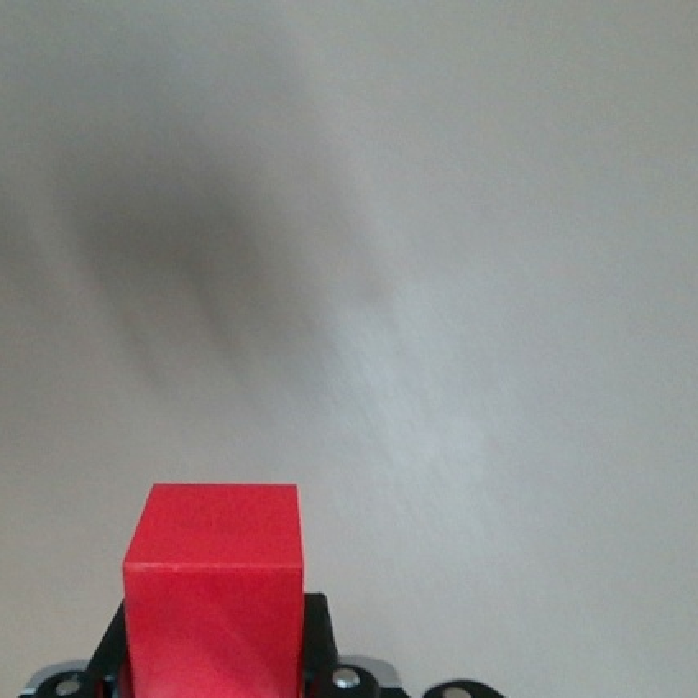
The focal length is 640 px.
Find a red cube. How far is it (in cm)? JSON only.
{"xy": [215, 565], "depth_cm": 11.9}
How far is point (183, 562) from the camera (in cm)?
12.0
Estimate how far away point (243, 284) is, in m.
0.319
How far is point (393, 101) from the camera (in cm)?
29.6
